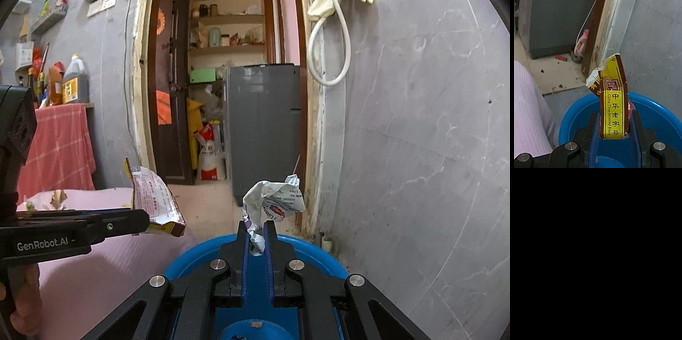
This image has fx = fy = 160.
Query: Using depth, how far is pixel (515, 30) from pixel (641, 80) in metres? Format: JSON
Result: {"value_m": 1.259}
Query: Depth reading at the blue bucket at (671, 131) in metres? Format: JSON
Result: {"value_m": 0.323}
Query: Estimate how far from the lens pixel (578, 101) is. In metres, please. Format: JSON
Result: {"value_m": 0.309}
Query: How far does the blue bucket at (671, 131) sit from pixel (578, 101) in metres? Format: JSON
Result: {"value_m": 0.222}
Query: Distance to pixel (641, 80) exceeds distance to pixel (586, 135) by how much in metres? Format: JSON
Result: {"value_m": 0.719}
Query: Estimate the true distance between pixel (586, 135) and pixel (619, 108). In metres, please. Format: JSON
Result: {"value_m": 0.037}
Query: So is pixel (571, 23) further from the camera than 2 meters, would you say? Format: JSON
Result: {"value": false}
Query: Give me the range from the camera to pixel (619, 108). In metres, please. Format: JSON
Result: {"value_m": 0.119}
